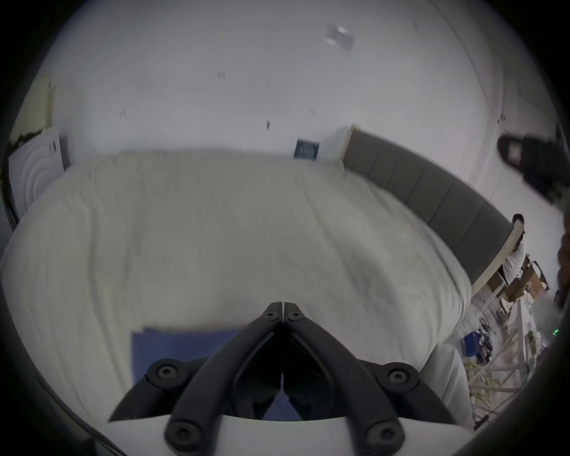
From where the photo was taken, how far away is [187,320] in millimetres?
202

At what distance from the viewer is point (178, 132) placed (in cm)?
78.7

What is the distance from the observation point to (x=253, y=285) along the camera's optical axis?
0.284 m

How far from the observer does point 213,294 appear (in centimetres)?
24.7

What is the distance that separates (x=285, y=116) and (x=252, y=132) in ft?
0.770

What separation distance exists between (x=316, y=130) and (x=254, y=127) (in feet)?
1.422

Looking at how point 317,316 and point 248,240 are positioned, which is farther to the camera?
point 248,240

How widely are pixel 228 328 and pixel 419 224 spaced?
0.774 metres

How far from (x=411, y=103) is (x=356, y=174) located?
44.11 inches

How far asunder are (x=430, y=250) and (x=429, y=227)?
0.437ft

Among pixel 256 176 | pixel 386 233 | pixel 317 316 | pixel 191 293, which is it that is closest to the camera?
pixel 191 293

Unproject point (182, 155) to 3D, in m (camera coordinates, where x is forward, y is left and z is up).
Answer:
(0.704, 0.523, 0.374)

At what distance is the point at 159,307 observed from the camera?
0.648ft

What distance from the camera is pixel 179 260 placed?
0.899 feet

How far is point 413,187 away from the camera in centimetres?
63.4

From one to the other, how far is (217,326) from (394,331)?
12.86 inches

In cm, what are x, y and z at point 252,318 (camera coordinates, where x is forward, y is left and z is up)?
(23.6, 5.0, -13.9)

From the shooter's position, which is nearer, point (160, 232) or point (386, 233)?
point (160, 232)

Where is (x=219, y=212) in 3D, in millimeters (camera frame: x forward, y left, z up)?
(409, 167, 41)

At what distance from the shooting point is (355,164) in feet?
3.340

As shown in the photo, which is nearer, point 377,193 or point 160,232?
point 160,232

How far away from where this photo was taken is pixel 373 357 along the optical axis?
208mm

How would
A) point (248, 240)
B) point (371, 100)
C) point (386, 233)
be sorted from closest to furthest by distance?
1. point (248, 240)
2. point (386, 233)
3. point (371, 100)
